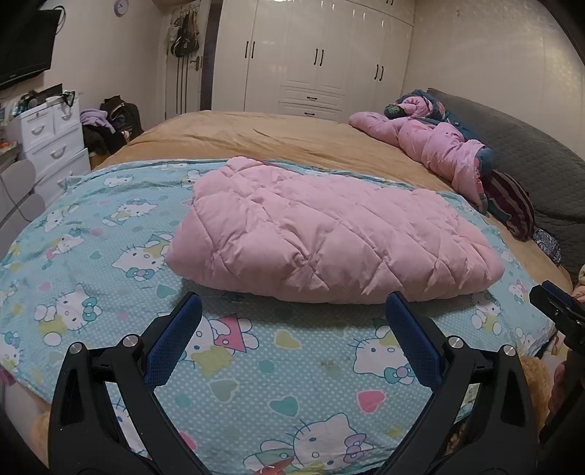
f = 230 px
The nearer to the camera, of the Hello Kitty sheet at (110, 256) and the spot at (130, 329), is the spot at (130, 329).
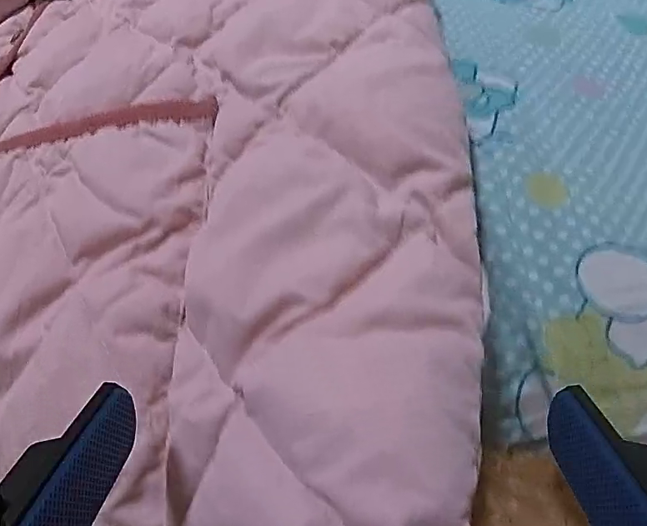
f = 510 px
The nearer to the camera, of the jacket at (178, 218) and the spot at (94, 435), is the spot at (94, 435).
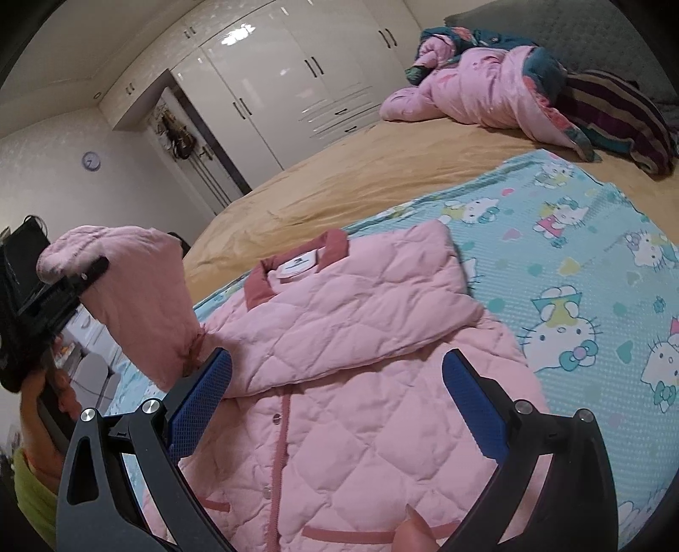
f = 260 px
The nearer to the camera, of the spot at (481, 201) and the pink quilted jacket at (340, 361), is the pink quilted jacket at (340, 361).
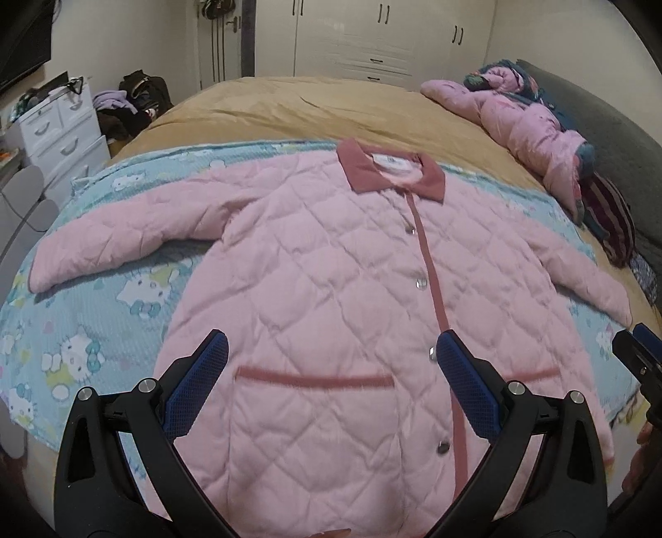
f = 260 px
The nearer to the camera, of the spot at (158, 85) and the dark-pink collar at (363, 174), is the dark-pink collar at (363, 174).
